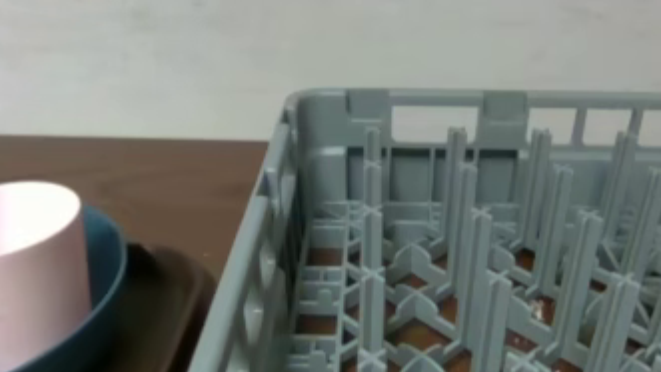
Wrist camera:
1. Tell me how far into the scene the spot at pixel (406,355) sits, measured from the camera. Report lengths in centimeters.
32.7 cm
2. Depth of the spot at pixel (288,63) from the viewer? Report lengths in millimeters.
586 mm
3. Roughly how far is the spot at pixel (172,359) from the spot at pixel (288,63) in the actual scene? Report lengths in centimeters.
31.9 cm
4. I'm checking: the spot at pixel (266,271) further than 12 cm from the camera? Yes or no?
Yes
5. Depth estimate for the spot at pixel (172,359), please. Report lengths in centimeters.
34.2 cm
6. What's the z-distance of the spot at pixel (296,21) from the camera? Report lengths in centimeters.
57.0 cm
